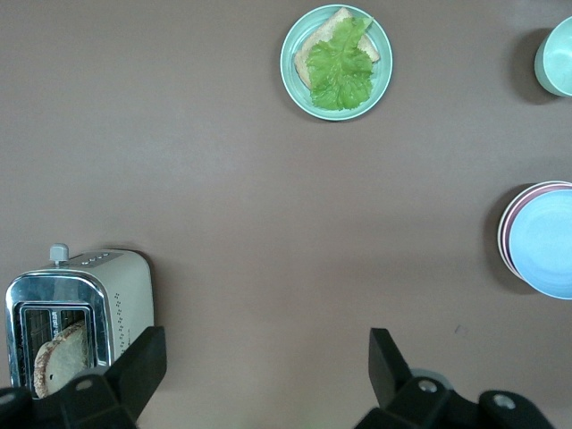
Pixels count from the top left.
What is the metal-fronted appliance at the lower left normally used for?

It is normally used for toasting slices of bread.

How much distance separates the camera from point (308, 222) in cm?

66.6 centimetres

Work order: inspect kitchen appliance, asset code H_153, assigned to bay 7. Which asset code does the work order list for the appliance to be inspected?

H_153

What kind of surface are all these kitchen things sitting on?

They are on a plain, smooth greyish-brown surface.

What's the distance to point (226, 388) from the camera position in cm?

70.0 centimetres

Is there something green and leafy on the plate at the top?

Yes, there is.

